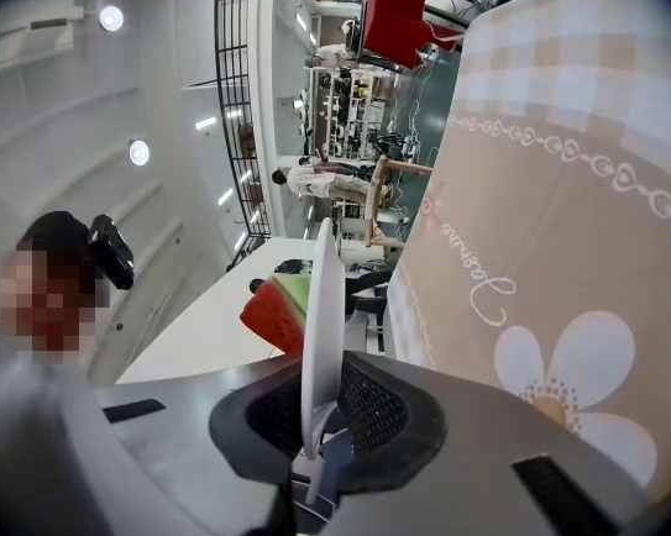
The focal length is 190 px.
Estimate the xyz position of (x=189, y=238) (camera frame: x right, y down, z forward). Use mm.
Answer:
(-4889, -943, 5307)

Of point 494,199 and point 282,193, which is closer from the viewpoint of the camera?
point 494,199

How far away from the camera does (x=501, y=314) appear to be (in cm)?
15.2

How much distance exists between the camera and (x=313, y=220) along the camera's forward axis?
7244 mm

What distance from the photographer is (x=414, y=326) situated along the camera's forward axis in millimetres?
348

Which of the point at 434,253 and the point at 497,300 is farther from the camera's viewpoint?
the point at 434,253

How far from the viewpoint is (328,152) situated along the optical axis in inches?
156.41

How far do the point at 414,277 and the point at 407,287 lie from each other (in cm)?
4.0

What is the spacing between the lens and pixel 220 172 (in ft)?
18.088

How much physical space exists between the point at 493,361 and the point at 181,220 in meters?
7.083

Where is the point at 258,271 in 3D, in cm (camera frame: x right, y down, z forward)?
(-130.8, 5.7, 306.6)

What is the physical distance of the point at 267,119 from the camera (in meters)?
3.250

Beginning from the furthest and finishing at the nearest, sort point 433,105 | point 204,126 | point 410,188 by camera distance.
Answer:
point 204,126 > point 410,188 > point 433,105

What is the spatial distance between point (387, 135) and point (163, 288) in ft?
23.433

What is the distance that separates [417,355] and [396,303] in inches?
6.20

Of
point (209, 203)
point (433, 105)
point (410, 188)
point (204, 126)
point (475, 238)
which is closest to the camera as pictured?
point (475, 238)

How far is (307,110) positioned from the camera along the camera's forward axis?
323.9cm

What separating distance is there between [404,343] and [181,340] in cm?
304.7

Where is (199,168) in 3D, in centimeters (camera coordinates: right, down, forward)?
(-434.7, -315.2, 475.6)

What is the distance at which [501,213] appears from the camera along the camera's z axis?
0.155m

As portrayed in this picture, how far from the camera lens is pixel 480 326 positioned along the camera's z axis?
180 mm

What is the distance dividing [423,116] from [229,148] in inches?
181.16

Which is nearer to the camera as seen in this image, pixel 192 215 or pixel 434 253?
pixel 434 253
